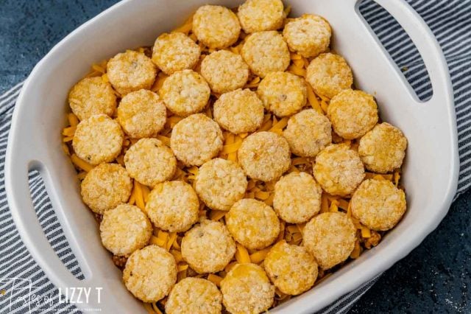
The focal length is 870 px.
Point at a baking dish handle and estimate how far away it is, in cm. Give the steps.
Position in the image: (29, 214)
Opposite edges: (13, 118), (59, 286)
Span in pixels = sqrt((59 - 13)^2 + (286 - 118)^2) = 174 px
True span: about 13.0 cm
Distance = focal length * true span / span in pixels = 870 * 13.0 / 174 = 65.0 cm
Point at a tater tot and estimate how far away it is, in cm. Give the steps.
Position in the image: (150, 273)
Opposite edges: (138, 298), (162, 248)
Span in pixels = sqrt((162 - 138)^2 + (298 - 248)^2) = 55 px
True span: about 4.3 cm
Distance = focal length * true span / span in pixels = 870 * 4.3 / 55 = 68.0 cm
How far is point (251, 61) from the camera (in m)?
0.743
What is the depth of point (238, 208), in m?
0.685
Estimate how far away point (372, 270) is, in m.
0.640
